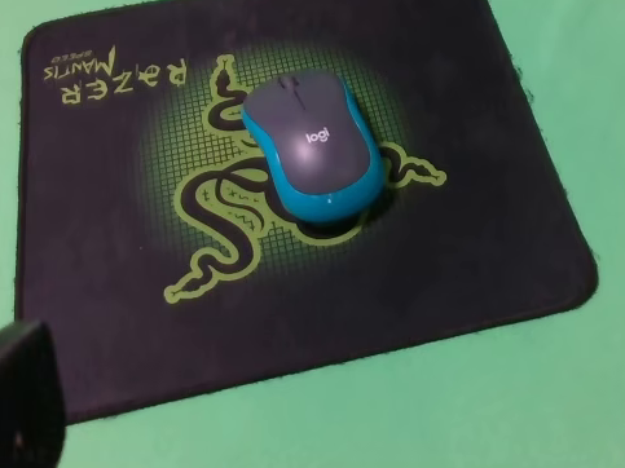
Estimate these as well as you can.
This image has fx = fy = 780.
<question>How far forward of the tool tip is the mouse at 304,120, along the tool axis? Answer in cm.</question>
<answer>24.9 centimeters.</answer>
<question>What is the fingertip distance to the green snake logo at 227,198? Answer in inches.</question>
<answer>10.9 inches.</answer>
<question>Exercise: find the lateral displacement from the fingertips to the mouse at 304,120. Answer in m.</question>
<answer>Left 0.025 meters.</answer>
